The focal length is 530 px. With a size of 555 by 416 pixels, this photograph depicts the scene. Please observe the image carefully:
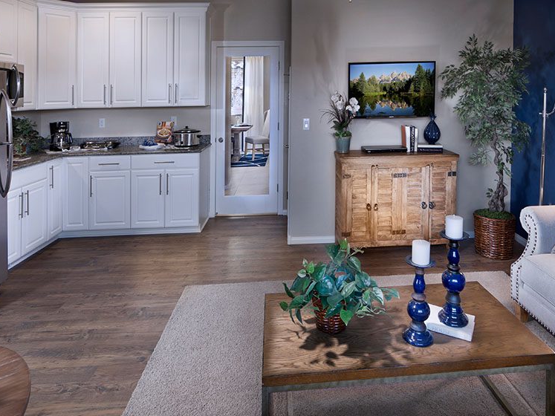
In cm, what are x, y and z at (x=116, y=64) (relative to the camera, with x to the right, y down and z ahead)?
(-169, -152, 577)

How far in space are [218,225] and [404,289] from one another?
3813 mm

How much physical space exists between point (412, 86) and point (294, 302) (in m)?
3.56

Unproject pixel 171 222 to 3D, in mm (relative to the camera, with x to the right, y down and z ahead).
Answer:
(-1116, 154, 5734)

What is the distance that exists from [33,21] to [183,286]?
123 inches

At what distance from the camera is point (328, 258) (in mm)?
4741

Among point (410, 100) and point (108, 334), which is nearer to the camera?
point (108, 334)

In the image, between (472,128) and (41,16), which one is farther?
(41,16)

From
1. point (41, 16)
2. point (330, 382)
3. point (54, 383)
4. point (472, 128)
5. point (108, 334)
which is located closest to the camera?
point (330, 382)

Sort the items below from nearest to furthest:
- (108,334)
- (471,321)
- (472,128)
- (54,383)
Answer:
1. (471,321)
2. (54,383)
3. (108,334)
4. (472,128)

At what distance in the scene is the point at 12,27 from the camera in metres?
4.89

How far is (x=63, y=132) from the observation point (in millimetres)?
5953

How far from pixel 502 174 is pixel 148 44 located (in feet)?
12.6

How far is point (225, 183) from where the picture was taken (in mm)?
6720

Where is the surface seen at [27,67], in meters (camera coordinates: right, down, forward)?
(-2.38, -1.34, 5.27)

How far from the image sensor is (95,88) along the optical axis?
5.79 meters

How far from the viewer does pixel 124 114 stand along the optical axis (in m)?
6.24

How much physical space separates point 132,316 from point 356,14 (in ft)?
11.2

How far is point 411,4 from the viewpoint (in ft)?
16.4

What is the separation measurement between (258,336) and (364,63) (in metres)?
3.02

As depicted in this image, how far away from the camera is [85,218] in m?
5.63

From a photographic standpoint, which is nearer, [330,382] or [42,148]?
[330,382]

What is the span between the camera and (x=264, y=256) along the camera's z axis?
4.89 metres
